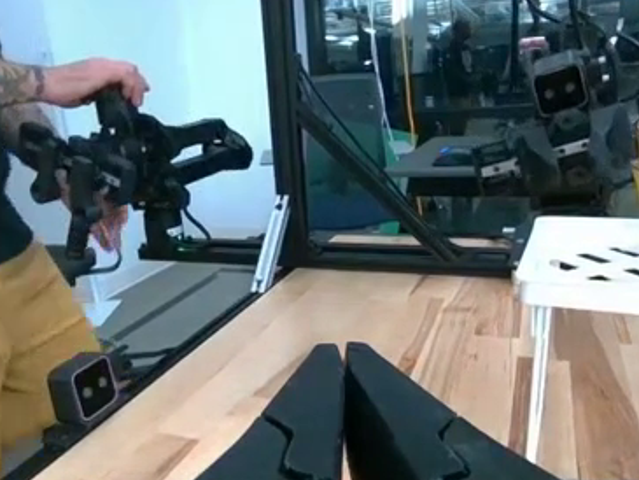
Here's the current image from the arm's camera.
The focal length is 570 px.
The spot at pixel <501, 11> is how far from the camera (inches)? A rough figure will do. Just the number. 131
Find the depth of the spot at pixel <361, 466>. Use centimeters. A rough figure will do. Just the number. 8
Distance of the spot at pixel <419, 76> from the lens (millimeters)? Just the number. 3505
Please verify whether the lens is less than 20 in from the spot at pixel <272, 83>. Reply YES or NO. NO
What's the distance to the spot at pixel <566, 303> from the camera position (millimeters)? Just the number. 290
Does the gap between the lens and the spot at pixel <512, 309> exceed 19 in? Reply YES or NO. YES
